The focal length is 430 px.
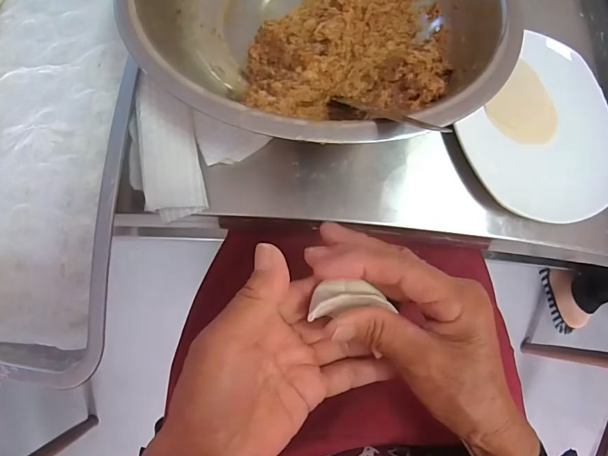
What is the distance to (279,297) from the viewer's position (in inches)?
8.53

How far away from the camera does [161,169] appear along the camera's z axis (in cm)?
28.7

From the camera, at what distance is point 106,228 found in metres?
0.26

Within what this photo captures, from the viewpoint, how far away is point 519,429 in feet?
0.70

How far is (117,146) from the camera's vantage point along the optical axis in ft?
0.88

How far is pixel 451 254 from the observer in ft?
1.39

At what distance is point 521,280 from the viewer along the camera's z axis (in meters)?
0.96

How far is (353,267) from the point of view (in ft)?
0.72
